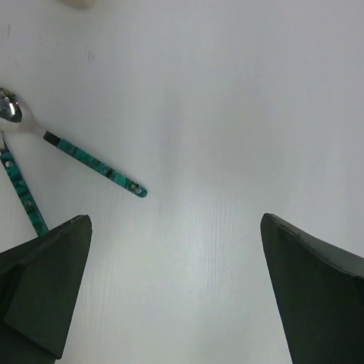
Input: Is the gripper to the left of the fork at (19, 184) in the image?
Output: Nope
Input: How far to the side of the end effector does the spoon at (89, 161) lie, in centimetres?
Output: 9.9 cm to the left
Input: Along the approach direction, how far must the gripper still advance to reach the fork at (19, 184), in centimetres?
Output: 12.5 cm
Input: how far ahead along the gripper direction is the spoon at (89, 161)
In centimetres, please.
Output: 15.8 cm
